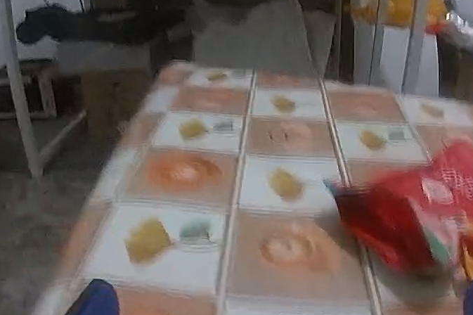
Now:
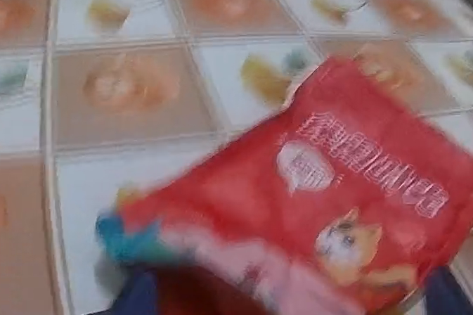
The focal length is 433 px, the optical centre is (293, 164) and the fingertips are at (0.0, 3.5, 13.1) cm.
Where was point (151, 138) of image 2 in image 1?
[313, 299]
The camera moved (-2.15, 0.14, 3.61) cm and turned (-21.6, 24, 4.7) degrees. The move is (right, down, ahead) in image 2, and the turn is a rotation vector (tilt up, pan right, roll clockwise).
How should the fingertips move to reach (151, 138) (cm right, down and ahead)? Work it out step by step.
Same point in image 1: (313, 299)
Lens distortion: too large to triangulate
Depth by eye: about 23.0 cm
Right of the camera: about -7.9 cm
Down from the camera: about -1.4 cm
From the fingertips = (right, down, depth) - fingertips = (-7.9, -1.4, 23.0) - (0.0, 3.5, 13.1) = (-7.9, -4.9, 9.9) cm
If I closed now, would that point be between the fingertips? no
